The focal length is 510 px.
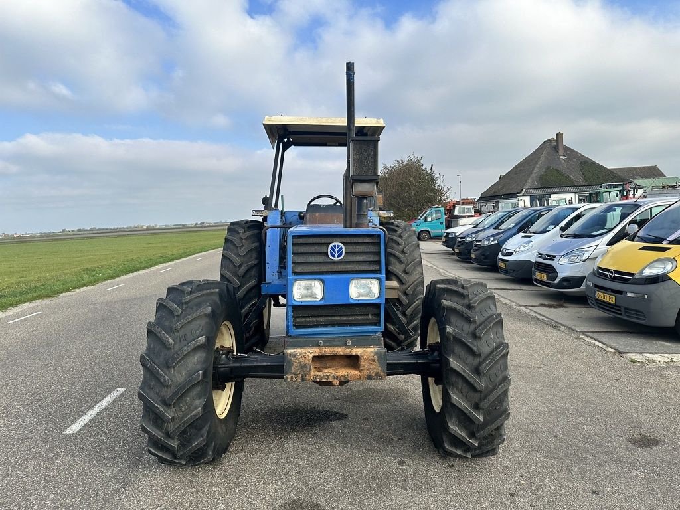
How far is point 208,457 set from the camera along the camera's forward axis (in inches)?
123

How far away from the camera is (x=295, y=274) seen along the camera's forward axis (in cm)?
345

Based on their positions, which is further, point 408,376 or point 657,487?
point 408,376

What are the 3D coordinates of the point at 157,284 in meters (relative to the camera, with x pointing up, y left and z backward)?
(-0.79, 4.86, -13.48)

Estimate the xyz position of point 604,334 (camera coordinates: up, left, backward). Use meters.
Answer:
(-1.07, -3.57, -6.84)

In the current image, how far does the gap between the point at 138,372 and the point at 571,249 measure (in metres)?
7.58

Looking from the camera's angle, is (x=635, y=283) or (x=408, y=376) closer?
(x=408, y=376)

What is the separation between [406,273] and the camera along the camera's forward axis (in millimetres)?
4629

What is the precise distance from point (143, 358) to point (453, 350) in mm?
1898

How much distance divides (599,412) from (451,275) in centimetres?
899

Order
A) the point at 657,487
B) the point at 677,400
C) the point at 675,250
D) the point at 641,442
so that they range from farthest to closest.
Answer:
the point at 675,250 → the point at 677,400 → the point at 641,442 → the point at 657,487

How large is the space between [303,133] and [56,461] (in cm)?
421

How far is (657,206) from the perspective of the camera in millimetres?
9172

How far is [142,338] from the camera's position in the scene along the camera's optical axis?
7137 mm

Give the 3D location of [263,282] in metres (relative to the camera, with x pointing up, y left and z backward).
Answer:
(-0.27, 0.74, -4.88)

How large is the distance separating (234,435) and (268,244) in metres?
1.87

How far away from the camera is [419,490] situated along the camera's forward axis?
2973 mm

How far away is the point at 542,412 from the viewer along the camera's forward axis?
4.15 metres

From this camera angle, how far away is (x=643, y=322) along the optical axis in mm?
6336

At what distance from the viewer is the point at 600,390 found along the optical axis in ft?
15.3

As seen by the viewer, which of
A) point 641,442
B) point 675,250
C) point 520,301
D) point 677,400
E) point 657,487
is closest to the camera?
point 657,487

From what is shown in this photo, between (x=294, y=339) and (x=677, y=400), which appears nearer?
(x=294, y=339)

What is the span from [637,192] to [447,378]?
2388cm
